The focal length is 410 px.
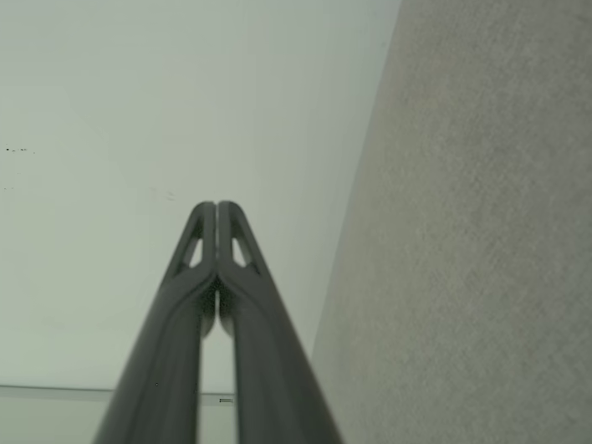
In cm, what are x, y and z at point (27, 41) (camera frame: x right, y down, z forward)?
(-35.5, -24.1, 47.2)

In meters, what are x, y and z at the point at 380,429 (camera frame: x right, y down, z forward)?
(0.065, 0.165, 0.357)

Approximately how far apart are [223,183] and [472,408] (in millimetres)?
495

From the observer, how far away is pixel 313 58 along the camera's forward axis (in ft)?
1.85

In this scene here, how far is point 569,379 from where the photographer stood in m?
0.18

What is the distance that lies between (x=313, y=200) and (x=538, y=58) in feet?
1.69

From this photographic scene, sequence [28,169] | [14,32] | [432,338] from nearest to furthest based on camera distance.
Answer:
1. [432,338]
2. [14,32]
3. [28,169]

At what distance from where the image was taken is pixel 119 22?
49.0 cm

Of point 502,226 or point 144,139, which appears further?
point 144,139

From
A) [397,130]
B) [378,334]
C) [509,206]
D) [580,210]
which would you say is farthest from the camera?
[378,334]

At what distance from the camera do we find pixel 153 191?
0.64 m

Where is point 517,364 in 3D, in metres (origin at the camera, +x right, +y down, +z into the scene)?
(0.097, 0.063, 0.207)

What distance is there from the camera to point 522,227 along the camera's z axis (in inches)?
7.87

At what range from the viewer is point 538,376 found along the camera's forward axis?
0.20 metres

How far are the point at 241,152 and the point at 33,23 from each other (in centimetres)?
34.2

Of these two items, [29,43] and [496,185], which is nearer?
[496,185]

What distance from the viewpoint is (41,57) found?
19.21 inches

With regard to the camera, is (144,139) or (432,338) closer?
(432,338)

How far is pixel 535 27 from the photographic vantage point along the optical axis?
18.7 cm

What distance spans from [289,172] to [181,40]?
0.861 feet

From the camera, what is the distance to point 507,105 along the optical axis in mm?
204

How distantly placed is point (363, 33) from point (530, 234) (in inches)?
17.31

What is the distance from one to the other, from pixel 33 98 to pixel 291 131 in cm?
38.4
